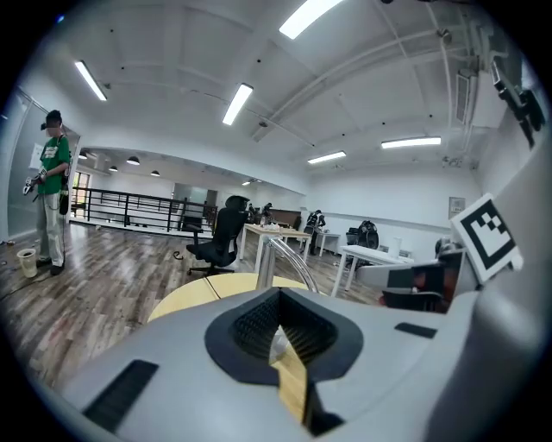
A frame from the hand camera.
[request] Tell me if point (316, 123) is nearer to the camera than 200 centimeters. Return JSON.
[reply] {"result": false}
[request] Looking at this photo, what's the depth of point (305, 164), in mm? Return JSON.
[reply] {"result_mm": 4870}
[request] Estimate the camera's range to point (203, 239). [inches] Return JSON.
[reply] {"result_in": 133.8}
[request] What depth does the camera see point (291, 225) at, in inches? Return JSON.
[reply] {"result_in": 244.5}
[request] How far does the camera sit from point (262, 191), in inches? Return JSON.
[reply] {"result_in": 247.3}
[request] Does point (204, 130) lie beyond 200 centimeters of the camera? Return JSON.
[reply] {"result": true}
